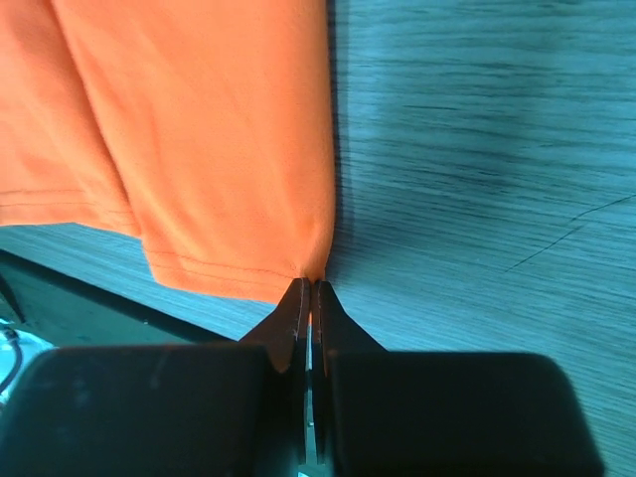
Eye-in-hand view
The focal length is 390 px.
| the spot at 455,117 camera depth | 10.2 centimeters. |
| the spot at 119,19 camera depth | 13.1 centimeters. |
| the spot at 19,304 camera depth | 36.8 centimeters. |
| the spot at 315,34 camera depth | 10.4 centimeters. |
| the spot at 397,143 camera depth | 11.3 centimeters. |
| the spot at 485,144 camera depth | 10.2 centimeters. |
